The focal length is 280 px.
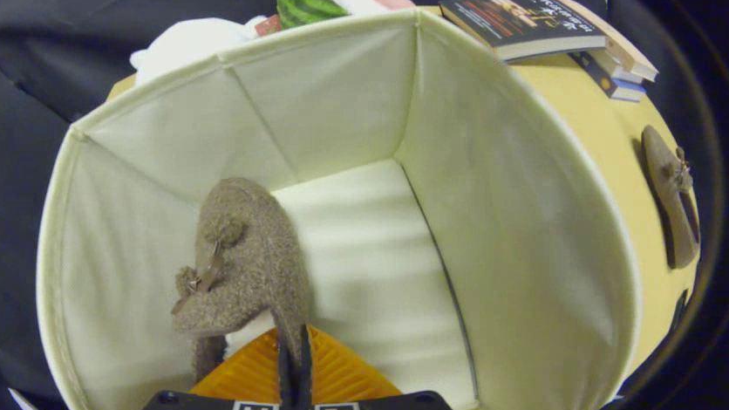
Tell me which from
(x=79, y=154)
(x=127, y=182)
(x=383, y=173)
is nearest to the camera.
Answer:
(x=79, y=154)

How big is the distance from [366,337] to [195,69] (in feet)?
0.695

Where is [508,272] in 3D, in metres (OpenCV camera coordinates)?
(0.072, 0.036, 0.120)

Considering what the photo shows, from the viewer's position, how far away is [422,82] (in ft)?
0.473

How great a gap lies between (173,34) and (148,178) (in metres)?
0.234

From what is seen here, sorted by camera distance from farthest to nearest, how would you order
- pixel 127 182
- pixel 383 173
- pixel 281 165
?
1. pixel 383 173
2. pixel 281 165
3. pixel 127 182

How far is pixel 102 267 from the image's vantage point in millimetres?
92

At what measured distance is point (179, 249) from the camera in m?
0.167

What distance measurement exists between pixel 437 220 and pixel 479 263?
0.057 metres

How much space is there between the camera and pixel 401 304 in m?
0.190

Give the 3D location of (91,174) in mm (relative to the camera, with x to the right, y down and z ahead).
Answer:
(-146, -20, 97)

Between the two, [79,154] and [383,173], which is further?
[383,173]

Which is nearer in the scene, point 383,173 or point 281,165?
point 281,165

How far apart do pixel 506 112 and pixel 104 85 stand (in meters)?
0.783

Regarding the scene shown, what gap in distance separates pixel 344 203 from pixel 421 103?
0.110 meters

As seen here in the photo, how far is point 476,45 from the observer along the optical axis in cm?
8.6

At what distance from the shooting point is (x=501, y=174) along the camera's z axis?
0.111 metres

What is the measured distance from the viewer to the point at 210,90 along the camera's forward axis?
0.110 m

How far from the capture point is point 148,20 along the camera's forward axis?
312 mm

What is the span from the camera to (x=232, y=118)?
13.4cm

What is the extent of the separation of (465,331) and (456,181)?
0.407ft

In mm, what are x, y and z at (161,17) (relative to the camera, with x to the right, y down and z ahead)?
(-377, -449, 324)

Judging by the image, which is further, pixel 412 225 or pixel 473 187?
pixel 412 225
